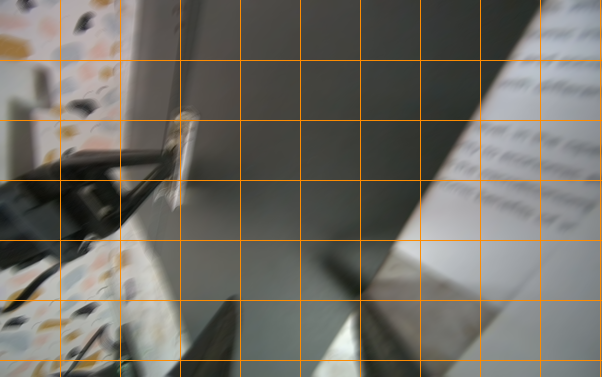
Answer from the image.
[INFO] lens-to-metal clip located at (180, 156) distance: 219 mm.
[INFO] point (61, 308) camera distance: 534 mm.
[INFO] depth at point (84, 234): 172 mm.
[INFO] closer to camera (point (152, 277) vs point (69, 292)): Point (152, 277).
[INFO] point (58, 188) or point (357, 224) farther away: Point (58, 188).
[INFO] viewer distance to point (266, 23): 130 mm.
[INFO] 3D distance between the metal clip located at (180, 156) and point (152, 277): 200 mm.
